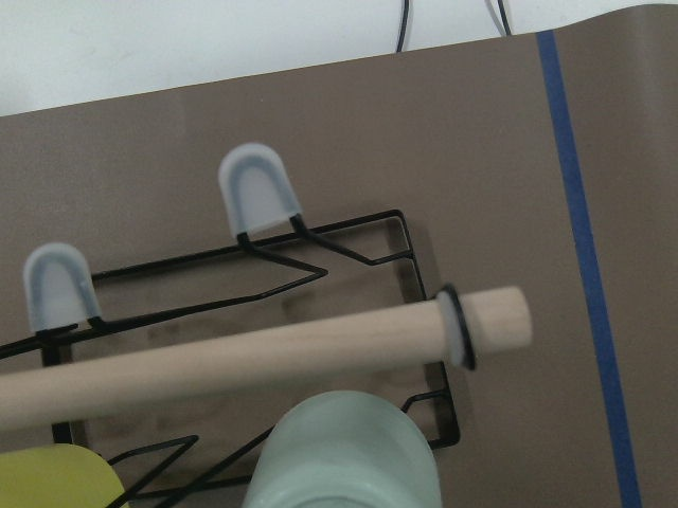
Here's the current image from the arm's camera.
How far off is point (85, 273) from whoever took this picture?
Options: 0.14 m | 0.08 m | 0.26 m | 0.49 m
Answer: 0.14 m
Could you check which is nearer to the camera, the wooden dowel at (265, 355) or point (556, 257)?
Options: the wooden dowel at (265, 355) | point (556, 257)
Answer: the wooden dowel at (265, 355)
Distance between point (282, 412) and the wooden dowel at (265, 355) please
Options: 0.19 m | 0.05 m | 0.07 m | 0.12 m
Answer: 0.19 m
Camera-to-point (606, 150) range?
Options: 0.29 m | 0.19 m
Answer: 0.29 m
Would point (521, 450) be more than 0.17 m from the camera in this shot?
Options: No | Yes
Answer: Yes
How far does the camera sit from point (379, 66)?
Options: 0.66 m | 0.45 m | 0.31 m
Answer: 0.31 m
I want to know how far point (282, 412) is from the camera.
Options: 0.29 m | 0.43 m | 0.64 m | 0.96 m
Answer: 0.29 m
